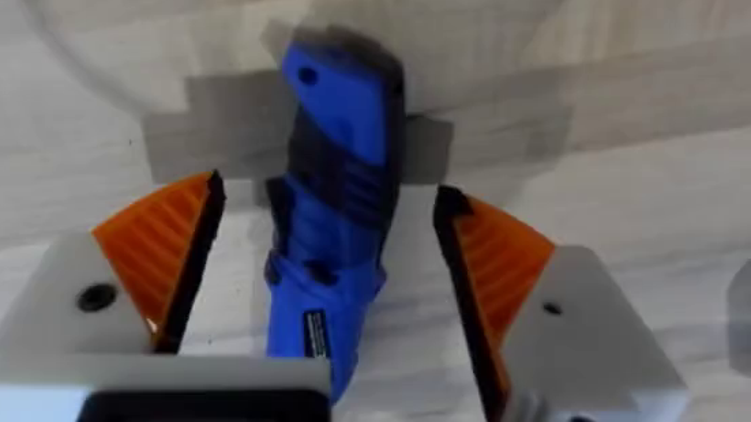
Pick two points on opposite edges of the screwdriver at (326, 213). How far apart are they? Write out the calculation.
Physical size ≈ 5.0 cm
Edge pixels: (270, 206), (390, 222)
Size in pixels = √((390 - 270)² + (222 - 206)²) = 121 px
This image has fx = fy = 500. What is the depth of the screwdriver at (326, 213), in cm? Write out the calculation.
Distance from the camera = focal length · physical size / size in pixels = 500 · 5.0 / 121 = 20.7 cm
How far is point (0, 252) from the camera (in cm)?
23.9
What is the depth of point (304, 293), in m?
0.212
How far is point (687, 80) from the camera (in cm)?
21.3
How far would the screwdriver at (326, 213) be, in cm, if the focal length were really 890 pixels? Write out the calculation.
Distance from the camera = focal length · physical size / size in pixels = 890 · 5.0 / 121 = 36.8 cm
